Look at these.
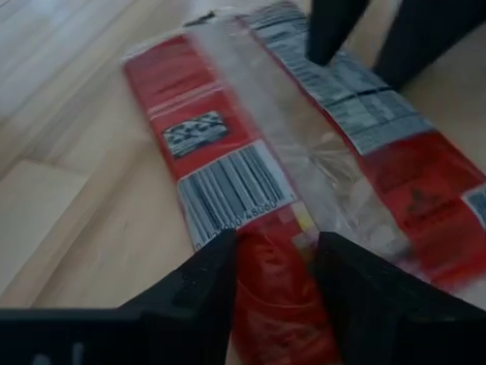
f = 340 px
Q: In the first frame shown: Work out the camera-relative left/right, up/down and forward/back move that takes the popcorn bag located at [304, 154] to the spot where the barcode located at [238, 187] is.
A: 2.3 cm left; 1.1 cm down; 0.4 cm back.
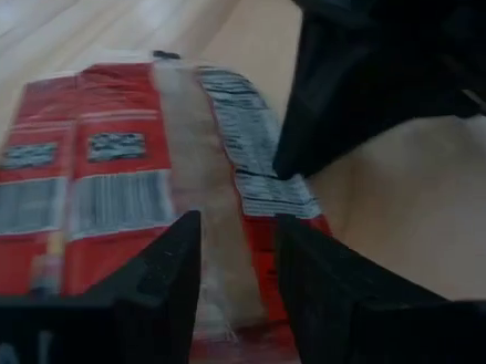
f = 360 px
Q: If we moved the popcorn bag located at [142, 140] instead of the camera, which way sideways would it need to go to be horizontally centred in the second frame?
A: Right.
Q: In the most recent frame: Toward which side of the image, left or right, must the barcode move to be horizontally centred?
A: Right.
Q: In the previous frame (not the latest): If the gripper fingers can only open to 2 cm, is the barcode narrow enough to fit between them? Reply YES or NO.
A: NO.
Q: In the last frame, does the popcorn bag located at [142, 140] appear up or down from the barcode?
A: Up.
